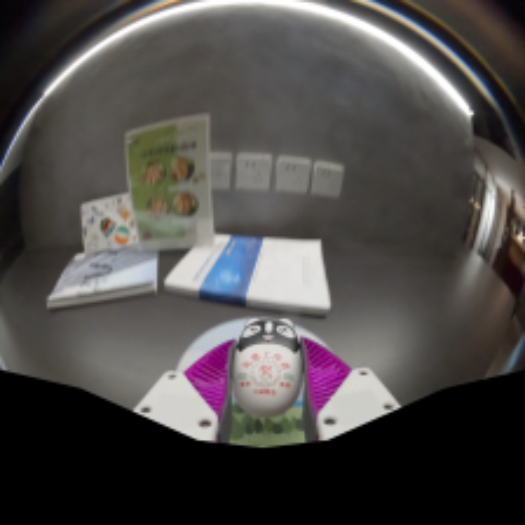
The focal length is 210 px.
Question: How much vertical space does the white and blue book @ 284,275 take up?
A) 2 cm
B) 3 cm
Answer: B) 3 cm

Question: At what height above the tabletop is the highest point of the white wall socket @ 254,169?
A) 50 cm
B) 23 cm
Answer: B) 23 cm

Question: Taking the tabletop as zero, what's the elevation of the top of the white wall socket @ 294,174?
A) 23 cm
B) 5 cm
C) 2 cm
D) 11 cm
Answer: A) 23 cm

